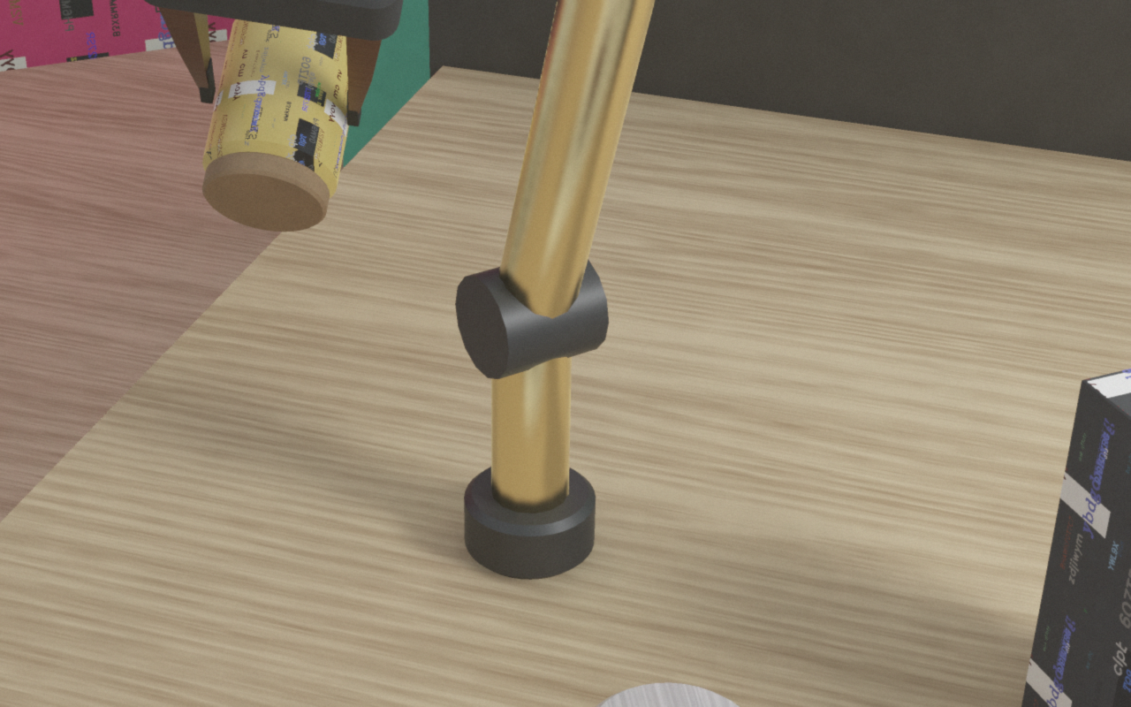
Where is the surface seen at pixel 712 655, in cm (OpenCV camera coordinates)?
(7.3, 15.0, 94.8)

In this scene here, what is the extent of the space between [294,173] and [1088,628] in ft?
1.749

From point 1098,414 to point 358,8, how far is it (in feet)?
1.457

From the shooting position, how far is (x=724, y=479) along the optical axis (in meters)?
1.080

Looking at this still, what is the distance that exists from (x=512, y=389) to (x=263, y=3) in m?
0.254

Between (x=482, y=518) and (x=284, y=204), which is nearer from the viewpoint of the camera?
(x=482, y=518)

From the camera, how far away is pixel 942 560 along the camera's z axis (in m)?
1.018

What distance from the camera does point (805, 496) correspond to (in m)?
1.067

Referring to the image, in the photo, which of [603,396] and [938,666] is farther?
[603,396]

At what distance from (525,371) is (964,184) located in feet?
1.912

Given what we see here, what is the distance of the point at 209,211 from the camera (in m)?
2.927

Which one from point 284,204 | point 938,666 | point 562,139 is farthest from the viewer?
point 284,204

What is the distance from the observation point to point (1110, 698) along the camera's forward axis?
0.844 metres

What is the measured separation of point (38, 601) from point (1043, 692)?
0.503m

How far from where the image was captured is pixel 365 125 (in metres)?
2.954

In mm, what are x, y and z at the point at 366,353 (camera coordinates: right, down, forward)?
(-125, 0, 1191)

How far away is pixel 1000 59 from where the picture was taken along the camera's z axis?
4.742 feet

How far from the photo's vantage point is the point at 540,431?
96.4 centimetres

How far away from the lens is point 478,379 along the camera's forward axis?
1.167 m

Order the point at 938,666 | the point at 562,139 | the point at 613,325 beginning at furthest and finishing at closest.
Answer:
the point at 613,325 > the point at 938,666 > the point at 562,139

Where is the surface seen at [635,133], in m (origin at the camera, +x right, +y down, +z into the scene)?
(0.055, -0.171, 1.482)

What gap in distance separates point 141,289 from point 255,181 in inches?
64.61
